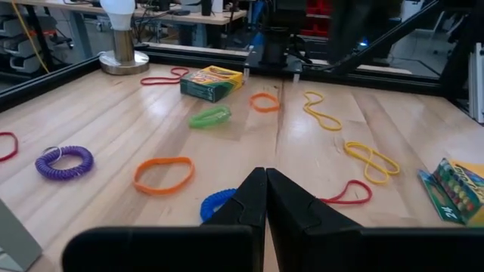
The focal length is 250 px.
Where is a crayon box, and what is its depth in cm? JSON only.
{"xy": [210, 83], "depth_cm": 41.2}
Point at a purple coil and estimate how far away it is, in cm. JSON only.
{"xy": [65, 162], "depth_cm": 26.2}
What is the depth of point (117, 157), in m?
0.28
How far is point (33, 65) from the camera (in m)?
2.28
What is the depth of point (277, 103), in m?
0.42
